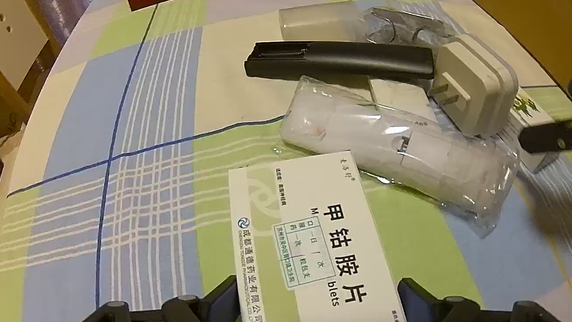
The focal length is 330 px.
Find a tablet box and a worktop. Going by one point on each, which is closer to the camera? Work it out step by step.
Tablet box: pixel (316, 256), depth ≈ 14.9 cm
Worktop: pixel (123, 168), depth ≈ 20.6 cm
Depths: 14.9 < 20.6
Answer: tablet box
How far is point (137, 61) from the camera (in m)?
0.27
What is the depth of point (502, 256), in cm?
17.5
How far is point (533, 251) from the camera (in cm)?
17.6
